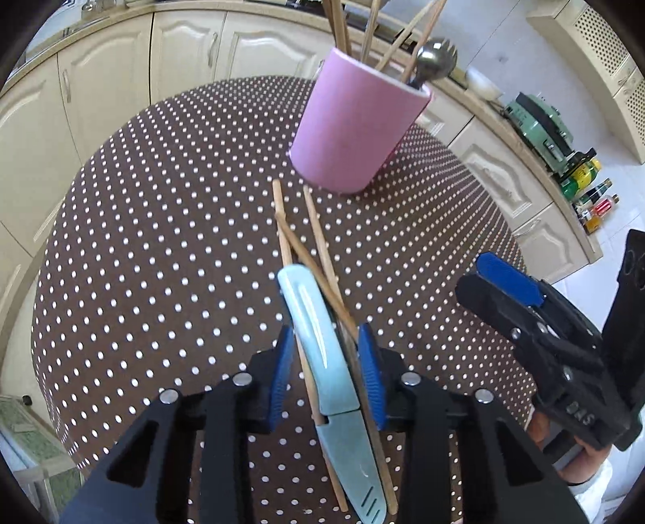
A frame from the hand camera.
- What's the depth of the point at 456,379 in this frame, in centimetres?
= 17.6
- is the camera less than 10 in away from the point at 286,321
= Yes.
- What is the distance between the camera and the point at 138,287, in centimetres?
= 12.4
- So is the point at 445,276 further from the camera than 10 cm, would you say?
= Yes.
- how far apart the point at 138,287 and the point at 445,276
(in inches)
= 10.0
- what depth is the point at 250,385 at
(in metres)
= 0.074
